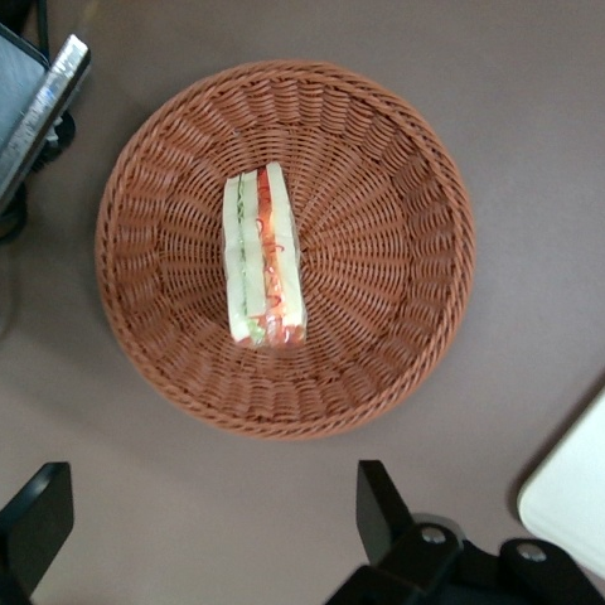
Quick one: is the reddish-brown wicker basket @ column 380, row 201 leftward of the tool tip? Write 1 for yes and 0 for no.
0

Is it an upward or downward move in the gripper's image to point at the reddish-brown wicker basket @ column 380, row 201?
up

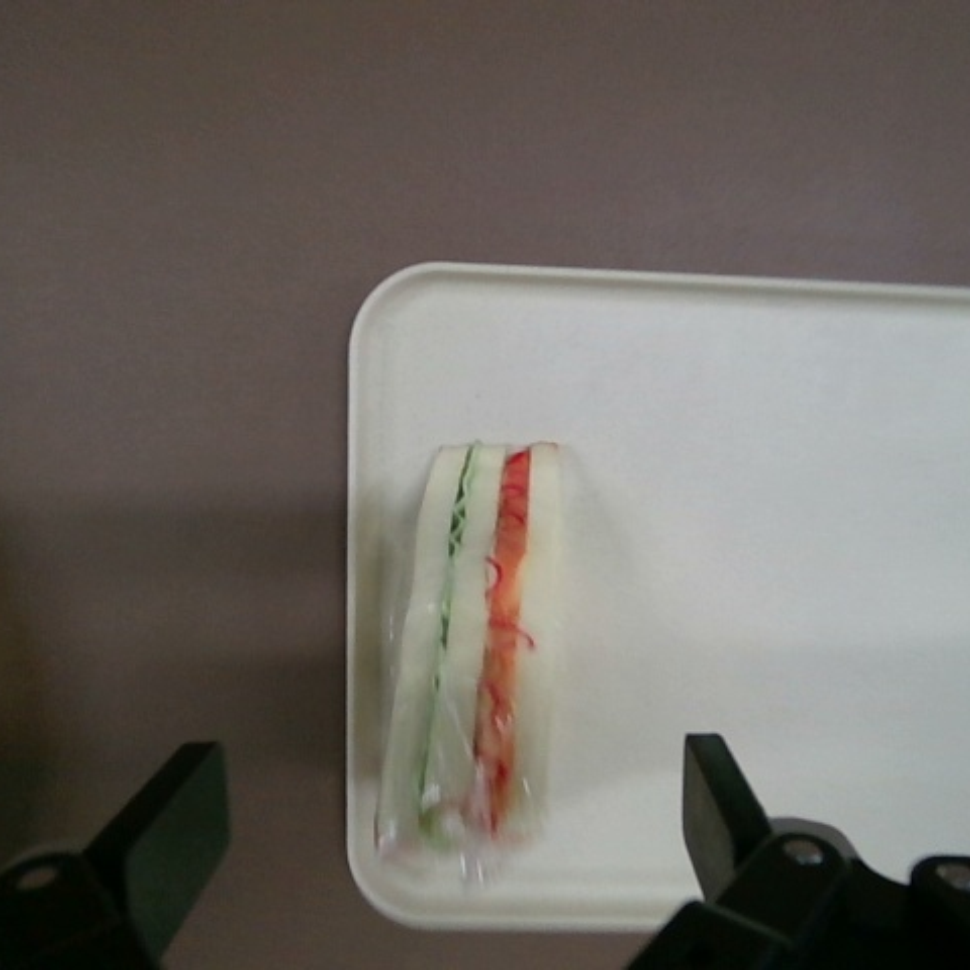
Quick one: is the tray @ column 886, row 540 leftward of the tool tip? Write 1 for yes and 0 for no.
0

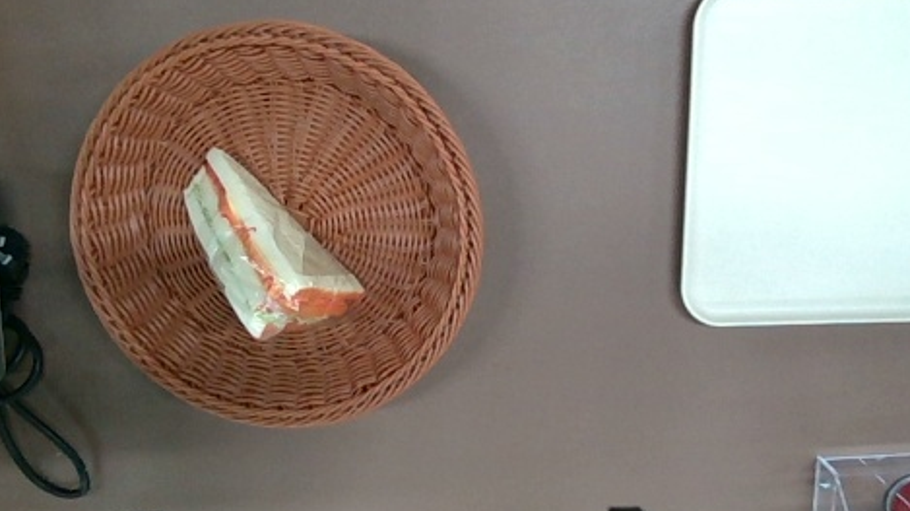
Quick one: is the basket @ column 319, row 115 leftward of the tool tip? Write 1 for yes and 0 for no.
1

